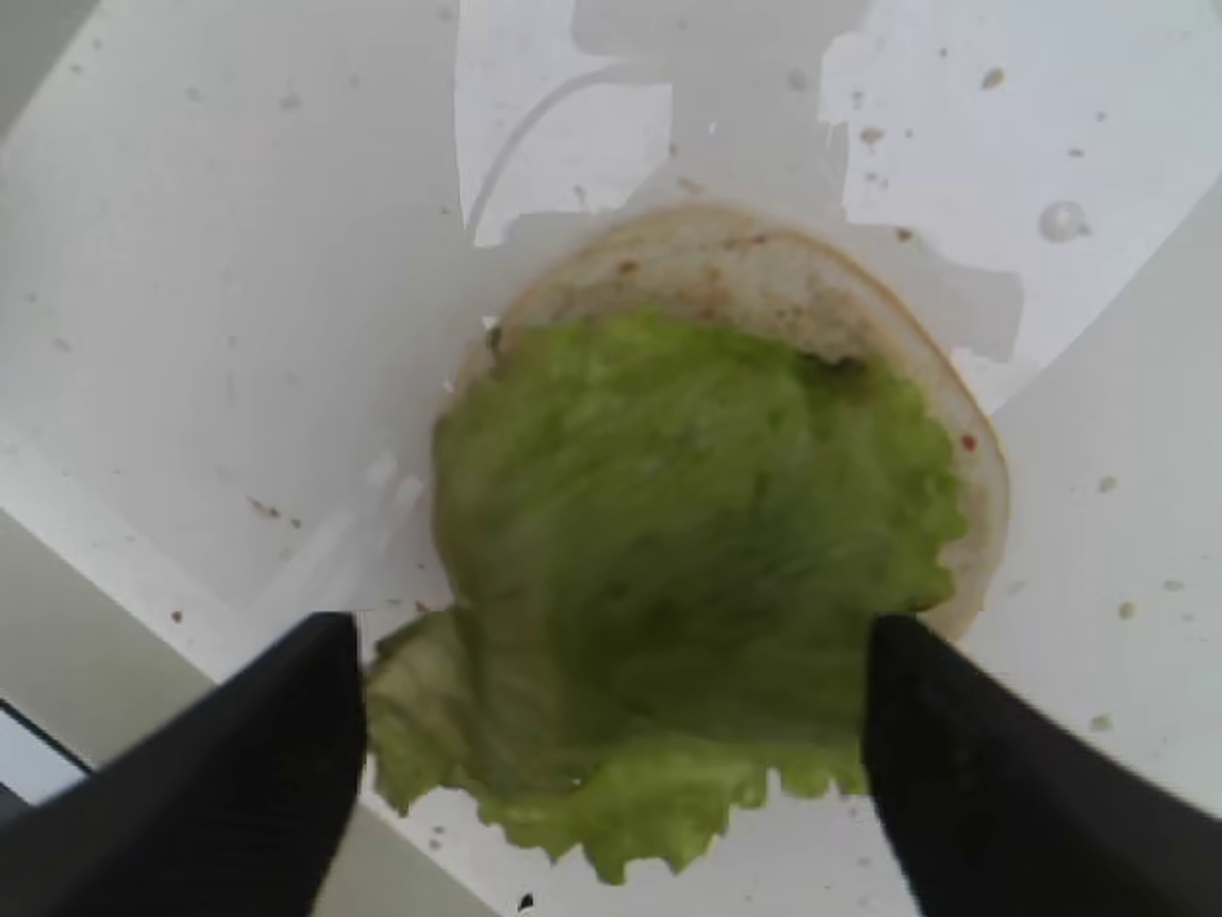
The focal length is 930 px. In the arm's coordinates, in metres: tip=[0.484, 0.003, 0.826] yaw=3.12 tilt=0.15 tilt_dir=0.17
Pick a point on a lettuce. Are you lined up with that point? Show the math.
Lettuce: at (671, 612)
Where the gripper would land: (621, 657)
Offset right in the image ≈ 0.007 m
Offset up in the image ≈ 0.006 m
Image right, in the arm's axes = (cos(yaw), sin(yaw)) = (cos(3.12), sin(3.12)) = (-1.000, 0.022)
Image up, in the arm's axes = (-sin(yaw), cos(yaw)) = (-0.022, -1.000)
Move = offset right * image right + offset up * image up = 0.007 * (-1.000, 0.022) + 0.006 * (-0.022, -1.000) = (-0.007, -0.006) m
New position = tip + move = (0.484, 0.003) + (-0.007, -0.006) = (0.477, -0.003) m
Length of the move = sqrt((-0.007)^2 + (-0.006)^2) = 0.009 m
Lined up (within 0.02 m)? 0.009 < 0.02, so yes
